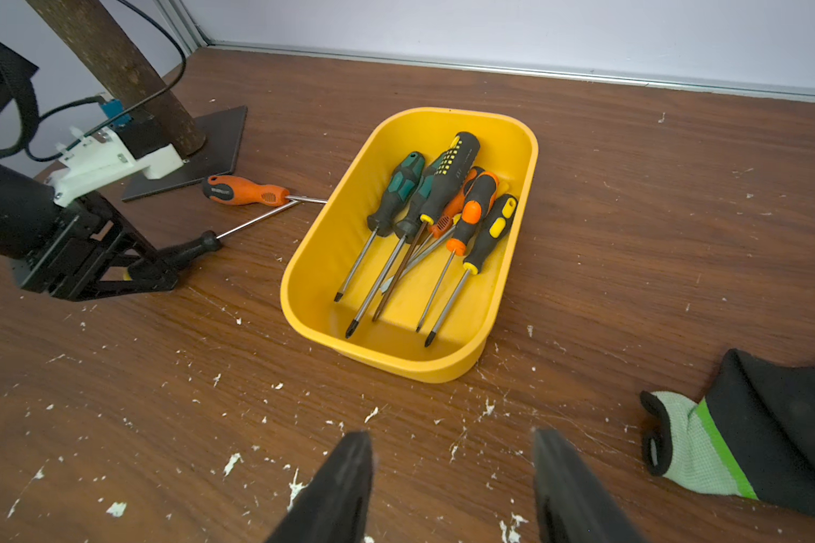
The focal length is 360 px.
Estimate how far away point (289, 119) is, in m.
0.55
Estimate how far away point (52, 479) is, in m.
0.29
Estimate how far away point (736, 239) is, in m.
0.33
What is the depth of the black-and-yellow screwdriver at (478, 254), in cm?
32.5
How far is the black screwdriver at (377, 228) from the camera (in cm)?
36.0
